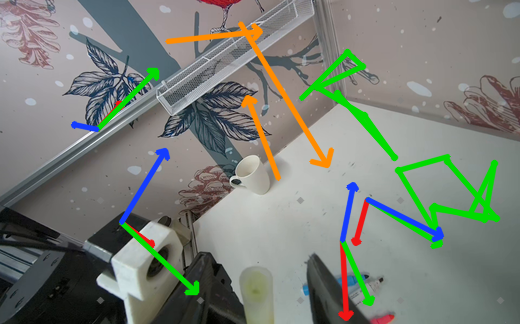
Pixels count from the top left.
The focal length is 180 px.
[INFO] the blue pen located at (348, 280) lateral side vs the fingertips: right
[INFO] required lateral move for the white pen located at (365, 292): right
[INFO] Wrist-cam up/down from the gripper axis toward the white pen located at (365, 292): down
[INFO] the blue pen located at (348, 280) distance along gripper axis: 0.140 m
